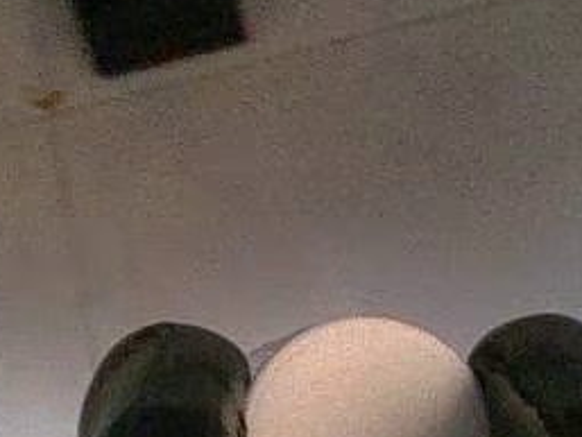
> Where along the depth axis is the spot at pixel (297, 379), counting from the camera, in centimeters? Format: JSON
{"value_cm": 9.3}
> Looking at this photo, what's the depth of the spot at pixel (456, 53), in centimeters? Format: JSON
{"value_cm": 62.7}
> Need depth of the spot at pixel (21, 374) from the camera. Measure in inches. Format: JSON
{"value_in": 26.1}
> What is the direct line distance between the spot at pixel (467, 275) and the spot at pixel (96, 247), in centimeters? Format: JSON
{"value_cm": 26.3}
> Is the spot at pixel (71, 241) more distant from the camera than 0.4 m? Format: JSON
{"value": true}
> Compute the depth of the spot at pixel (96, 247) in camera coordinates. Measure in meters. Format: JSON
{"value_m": 0.663}
